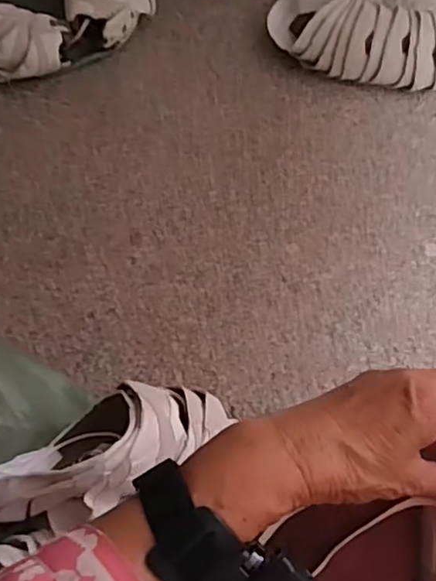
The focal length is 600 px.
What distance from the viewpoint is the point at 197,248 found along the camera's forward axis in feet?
3.612

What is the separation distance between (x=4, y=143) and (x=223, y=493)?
1189 millimetres

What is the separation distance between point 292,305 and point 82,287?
1.200 ft

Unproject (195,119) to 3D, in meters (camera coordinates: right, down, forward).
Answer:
(-0.039, -0.349, 1.329)

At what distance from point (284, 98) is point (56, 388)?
80.4 centimetres

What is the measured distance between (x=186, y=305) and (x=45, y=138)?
527 mm

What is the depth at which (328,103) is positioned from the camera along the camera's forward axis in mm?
1304

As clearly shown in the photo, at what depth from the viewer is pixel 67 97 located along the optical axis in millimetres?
1399

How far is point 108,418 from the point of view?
79.9 centimetres

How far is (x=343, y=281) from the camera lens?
1020 millimetres

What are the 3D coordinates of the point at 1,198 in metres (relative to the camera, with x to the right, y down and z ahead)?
(-0.399, -0.163, 1.222)

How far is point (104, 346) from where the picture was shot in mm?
998

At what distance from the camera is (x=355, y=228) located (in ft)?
3.585

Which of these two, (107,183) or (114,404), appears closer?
(114,404)

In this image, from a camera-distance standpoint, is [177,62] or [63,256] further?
[177,62]

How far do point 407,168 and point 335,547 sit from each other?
0.971m

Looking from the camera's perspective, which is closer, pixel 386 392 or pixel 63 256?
pixel 386 392

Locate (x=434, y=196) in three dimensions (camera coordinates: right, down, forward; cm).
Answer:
(41.0, -17.4, 111.7)

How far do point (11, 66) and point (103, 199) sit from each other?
38.1cm

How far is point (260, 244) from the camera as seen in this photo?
43.09 inches

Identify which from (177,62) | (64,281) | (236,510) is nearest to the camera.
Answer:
(236,510)

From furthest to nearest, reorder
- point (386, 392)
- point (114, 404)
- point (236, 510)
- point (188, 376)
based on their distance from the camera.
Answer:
point (188, 376)
point (114, 404)
point (386, 392)
point (236, 510)

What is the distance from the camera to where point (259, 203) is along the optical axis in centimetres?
115.7
